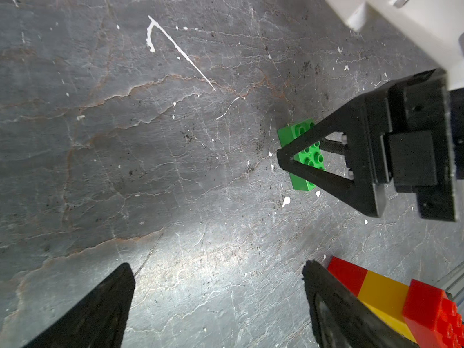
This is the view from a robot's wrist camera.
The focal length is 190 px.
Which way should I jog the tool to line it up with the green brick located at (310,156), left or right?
Right

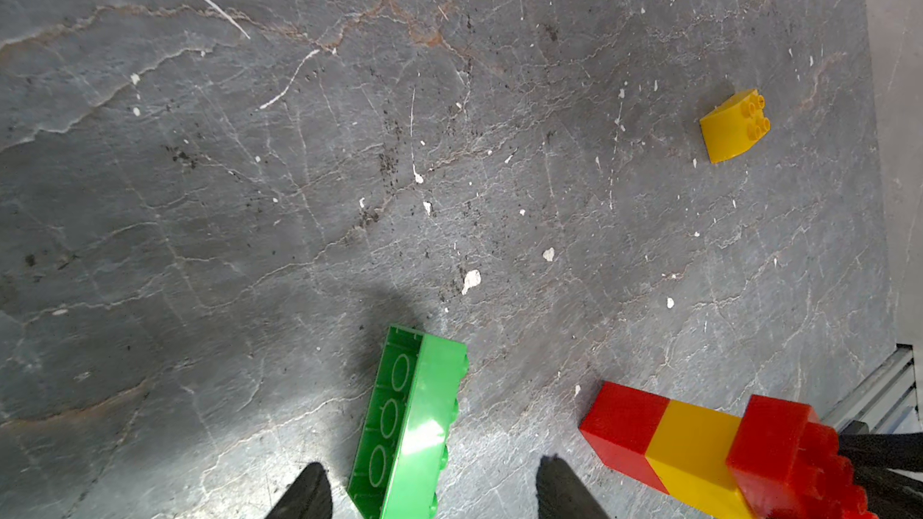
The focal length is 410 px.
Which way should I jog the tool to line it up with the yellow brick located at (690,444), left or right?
Right

